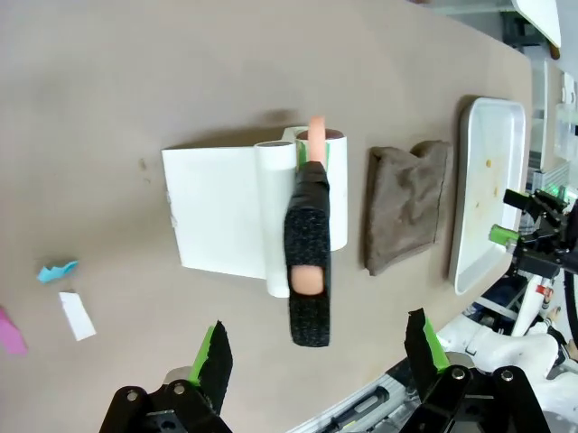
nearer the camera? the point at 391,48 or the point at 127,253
Pretty sure it's the point at 127,253.
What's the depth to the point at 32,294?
That's 20.7 cm.
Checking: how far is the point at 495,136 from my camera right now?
Depth: 54.0 cm.
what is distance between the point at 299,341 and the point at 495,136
Around 59.0 cm.
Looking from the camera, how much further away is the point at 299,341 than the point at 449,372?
By about 8.2 cm.
